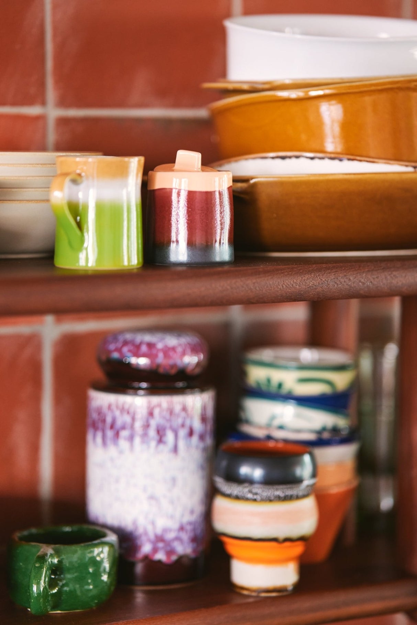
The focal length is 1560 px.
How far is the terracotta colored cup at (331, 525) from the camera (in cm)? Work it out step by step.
Edges: (354, 486), (301, 563)
True size ≈ 9.7 cm
Size in the image = √((354 - 301)² + (563 - 486)²) = 93 px
Distance from the camera = focal length × true size / size in the image = 1560 × 9.7 / 93 = 162.7 cm
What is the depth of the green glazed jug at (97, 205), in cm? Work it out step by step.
Edges: (97, 155), (97, 270)
True size ≈ 10.1 cm
Size in the image = 270 - 155 = 115 px
Distance from the camera = focal length × true size / size in the image = 1560 × 10.1 / 115 = 137.0 cm
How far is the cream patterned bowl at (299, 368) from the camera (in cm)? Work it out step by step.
Edges: (244, 371), (356, 371)
True size ≈ 11.6 cm
Size in the image = 356 - 244 = 112 px
Distance from the camera = focal length × true size / size in the image = 1560 × 11.6 / 112 = 161.6 cm
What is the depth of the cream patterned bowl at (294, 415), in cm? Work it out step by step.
Edges: (240, 407), (349, 424)
True size ≈ 11.5 cm
Size in the image = √((349 - 240)² + (424 - 407)²) = 110 px
Distance from the camera = focal length × true size / size in the image = 1560 × 11.5 / 110 = 163.1 cm
